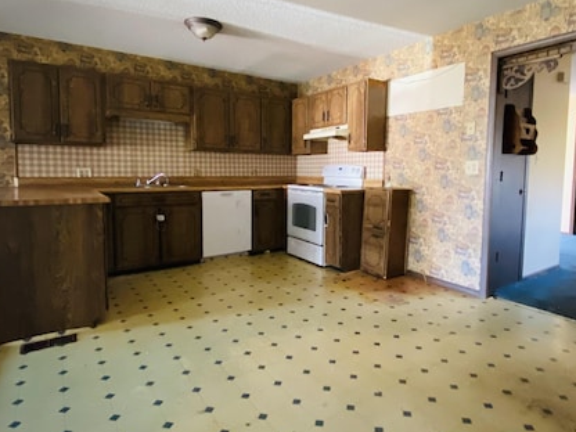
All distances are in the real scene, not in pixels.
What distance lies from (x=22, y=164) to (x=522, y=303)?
5.28m

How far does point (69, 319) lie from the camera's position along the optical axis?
291cm

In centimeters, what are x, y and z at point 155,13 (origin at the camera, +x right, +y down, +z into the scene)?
(-111, -174, 322)

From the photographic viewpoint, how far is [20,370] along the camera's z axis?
2403 mm

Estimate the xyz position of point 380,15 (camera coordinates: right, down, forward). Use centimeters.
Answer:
(83, -178, 319)

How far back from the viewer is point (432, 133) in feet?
12.3

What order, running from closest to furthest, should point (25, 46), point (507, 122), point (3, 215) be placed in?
point (3, 215) < point (507, 122) < point (25, 46)

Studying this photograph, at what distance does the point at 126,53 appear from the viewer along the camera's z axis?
460 centimetres

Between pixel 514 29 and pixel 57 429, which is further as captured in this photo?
pixel 514 29

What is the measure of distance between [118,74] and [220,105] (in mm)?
1245

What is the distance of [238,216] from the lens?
499 cm

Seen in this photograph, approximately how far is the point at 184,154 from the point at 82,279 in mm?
2653

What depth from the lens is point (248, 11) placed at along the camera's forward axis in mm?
3195

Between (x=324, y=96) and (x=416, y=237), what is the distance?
220 centimetres

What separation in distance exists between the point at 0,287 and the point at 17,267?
5.9 inches

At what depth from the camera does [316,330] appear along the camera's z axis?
2812mm

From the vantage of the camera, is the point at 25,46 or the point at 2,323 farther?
the point at 25,46

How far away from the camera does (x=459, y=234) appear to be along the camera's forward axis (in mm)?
3564

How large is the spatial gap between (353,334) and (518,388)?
1060 mm

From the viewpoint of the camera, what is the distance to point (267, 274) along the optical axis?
4.24m

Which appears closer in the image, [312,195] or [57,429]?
[57,429]

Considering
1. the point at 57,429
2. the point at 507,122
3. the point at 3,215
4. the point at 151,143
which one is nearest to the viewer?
the point at 57,429

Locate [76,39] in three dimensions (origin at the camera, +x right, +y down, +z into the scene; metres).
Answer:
(-2.26, -1.92, 4.17)
